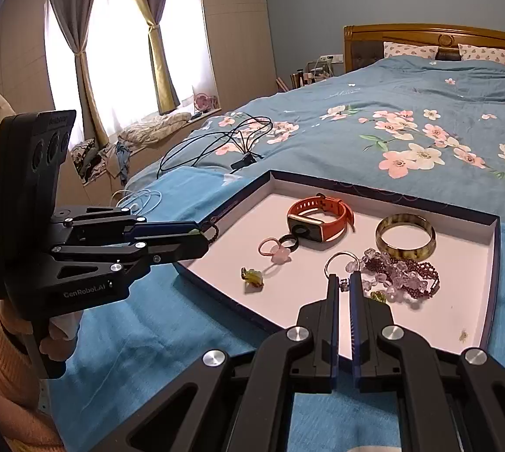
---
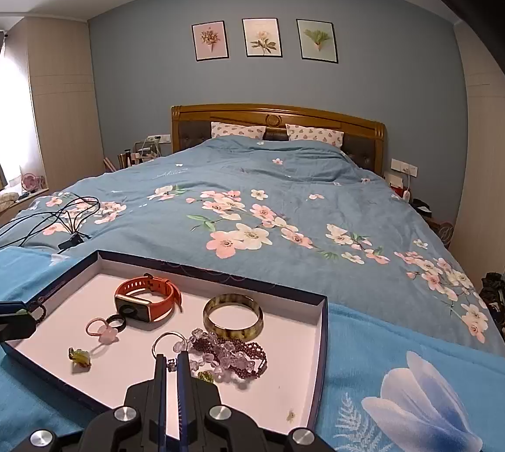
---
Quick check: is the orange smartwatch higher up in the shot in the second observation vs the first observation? No.
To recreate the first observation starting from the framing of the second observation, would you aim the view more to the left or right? Left.
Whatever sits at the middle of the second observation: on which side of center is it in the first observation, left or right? Right.
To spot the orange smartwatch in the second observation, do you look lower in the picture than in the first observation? Yes.
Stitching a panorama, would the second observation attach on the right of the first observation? Yes.
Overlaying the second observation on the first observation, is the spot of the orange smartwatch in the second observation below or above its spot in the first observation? Below.
